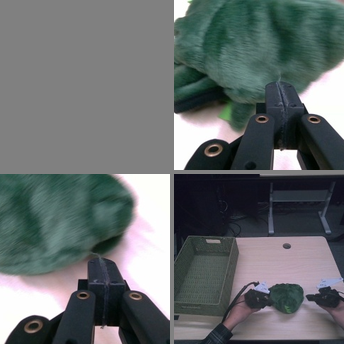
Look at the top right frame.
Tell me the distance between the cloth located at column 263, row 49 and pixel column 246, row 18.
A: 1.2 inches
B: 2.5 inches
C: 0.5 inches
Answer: A: 1.2 inches
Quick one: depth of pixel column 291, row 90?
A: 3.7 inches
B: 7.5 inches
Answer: A: 3.7 inches
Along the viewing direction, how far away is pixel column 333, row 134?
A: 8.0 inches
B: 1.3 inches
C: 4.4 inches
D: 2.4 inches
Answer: D: 2.4 inches
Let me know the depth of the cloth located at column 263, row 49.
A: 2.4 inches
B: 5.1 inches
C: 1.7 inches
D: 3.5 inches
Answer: B: 5.1 inches
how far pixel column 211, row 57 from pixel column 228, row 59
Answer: 0.5 inches
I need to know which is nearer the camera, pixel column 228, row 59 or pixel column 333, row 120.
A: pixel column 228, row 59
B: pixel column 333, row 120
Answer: A: pixel column 228, row 59
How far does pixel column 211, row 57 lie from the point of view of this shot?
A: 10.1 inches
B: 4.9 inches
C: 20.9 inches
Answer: B: 4.9 inches
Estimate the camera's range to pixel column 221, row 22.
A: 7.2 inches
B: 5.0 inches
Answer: B: 5.0 inches
